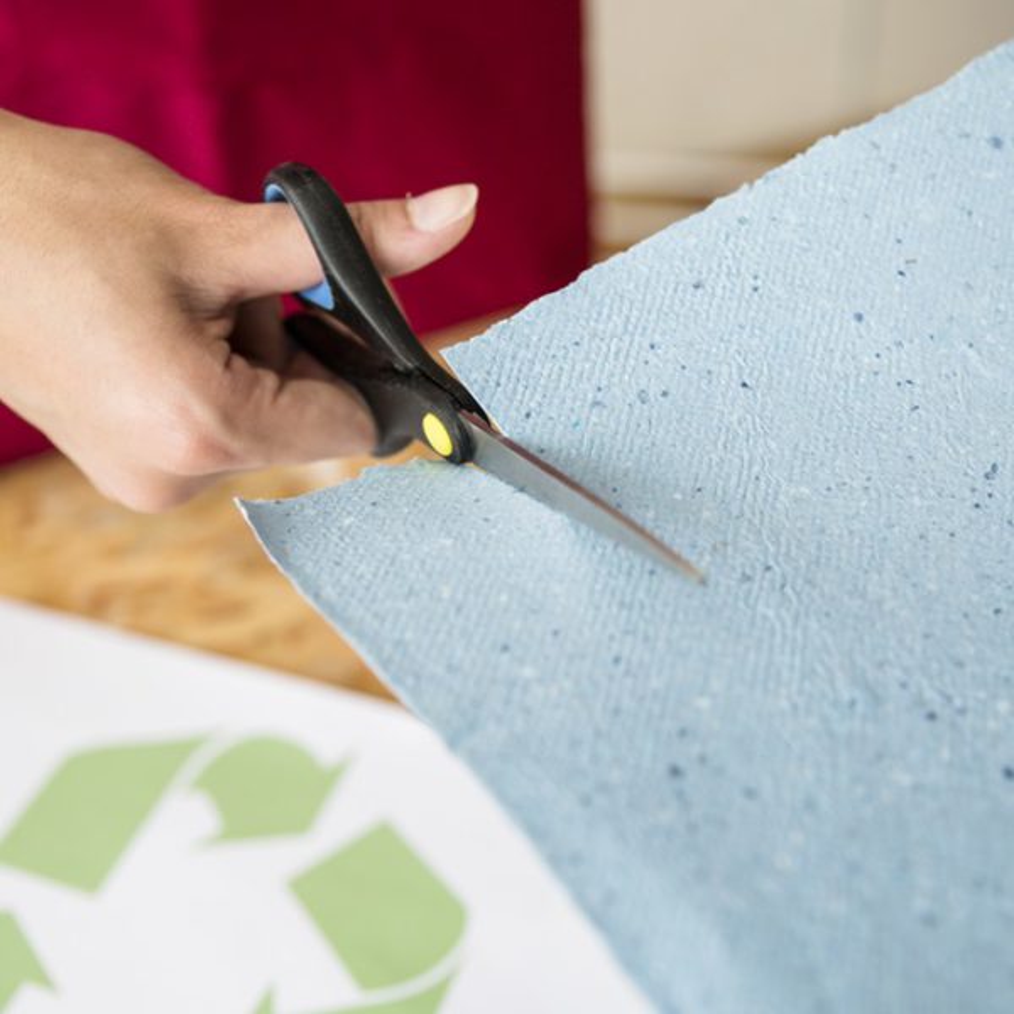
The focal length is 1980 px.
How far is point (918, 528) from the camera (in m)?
0.451
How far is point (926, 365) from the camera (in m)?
0.477
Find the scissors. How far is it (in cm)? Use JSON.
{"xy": [413, 372], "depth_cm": 53.2}
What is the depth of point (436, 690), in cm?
41.6
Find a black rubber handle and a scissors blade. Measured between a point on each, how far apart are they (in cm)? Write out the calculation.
Black rubber handle: at (355, 278), depth ≈ 53.6 cm
Scissors blade: at (565, 494), depth ≈ 44.8 cm
Offset across the image ≈ 8.0 cm
Depth offset = 53.6 − 44.8 = 8.8 cm
Straight-line distance = √(offset across the image² + depth offset²) = √(8.0² + 8.8²) = 11.9 cm
